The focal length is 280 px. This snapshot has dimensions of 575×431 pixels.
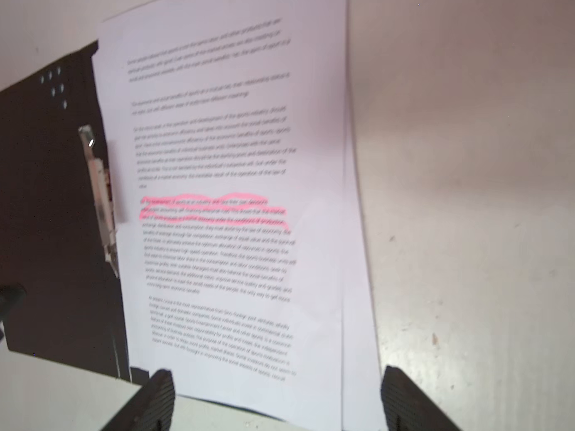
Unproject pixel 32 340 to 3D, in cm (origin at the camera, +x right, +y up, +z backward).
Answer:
(-34.0, -15.6, -35.0)

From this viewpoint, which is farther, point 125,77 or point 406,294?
point 125,77

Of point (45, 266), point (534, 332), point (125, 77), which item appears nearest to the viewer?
point (534, 332)

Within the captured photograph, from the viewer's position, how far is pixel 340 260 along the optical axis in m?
0.185

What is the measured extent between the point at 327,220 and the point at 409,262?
5.5 cm

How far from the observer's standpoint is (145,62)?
228 millimetres

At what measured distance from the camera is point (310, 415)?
0.205 m

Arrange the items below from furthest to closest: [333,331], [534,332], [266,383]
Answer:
1. [266,383]
2. [333,331]
3. [534,332]

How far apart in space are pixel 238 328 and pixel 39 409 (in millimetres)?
379

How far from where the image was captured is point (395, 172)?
0.552 feet

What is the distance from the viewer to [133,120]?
0.239 metres

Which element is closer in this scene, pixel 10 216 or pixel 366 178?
pixel 366 178

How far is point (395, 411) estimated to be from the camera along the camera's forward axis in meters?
0.085

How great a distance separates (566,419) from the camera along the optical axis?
0.492 feet

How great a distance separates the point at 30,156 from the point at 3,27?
0.436 feet

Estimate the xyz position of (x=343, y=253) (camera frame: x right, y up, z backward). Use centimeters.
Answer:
(3.6, -2.4, -18.4)

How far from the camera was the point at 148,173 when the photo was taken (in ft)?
0.785

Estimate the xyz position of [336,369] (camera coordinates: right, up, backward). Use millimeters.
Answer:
(34, -102, -194)

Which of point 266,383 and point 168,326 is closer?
point 266,383

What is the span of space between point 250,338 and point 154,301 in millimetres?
103

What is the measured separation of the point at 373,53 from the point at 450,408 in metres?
0.203

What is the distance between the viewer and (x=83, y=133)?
26.4cm

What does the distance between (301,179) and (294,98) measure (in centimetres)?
4.9
